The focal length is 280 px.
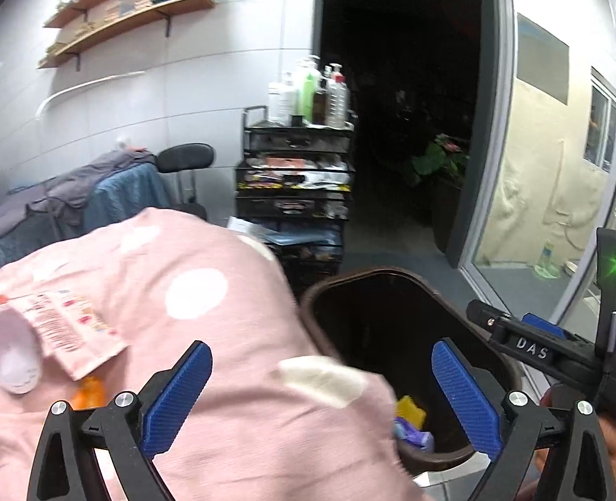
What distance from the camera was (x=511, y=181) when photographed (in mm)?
1278

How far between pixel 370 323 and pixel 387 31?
3061mm

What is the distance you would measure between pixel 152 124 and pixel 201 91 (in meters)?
0.323

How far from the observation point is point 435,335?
385 millimetres

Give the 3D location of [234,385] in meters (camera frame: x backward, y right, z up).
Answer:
(-0.165, -0.050, -0.090)

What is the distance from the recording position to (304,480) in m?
0.120

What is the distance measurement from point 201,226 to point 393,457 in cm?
39.5

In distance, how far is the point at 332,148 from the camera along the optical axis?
825 millimetres

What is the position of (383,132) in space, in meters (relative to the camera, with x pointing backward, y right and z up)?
(-3.081, 0.914, 1.464)

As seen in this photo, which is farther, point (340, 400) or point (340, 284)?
point (340, 284)

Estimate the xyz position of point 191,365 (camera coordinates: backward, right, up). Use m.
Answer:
(-0.090, -0.044, -0.042)

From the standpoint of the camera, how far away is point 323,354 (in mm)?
287

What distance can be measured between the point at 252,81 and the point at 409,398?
4.428ft

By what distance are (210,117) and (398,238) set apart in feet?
5.061

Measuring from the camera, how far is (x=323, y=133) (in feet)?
2.627

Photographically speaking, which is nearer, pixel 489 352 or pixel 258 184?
pixel 489 352

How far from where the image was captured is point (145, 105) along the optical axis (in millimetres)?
1121

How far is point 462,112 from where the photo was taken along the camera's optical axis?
222.0 cm

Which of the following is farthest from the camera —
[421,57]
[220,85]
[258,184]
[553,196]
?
[421,57]

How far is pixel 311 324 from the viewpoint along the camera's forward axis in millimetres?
320

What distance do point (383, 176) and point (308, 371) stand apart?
3383 mm

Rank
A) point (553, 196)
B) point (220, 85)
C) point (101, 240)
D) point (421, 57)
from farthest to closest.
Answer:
1. point (421, 57)
2. point (553, 196)
3. point (220, 85)
4. point (101, 240)

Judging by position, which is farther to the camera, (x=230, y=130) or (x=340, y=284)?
(x=230, y=130)
